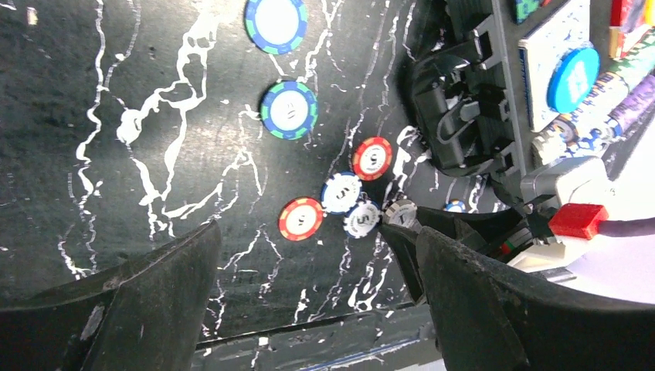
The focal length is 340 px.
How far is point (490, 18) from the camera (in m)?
0.223
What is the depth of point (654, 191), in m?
0.577
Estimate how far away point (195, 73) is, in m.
0.198
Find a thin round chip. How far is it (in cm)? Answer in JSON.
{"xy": [276, 17], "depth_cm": 20.5}
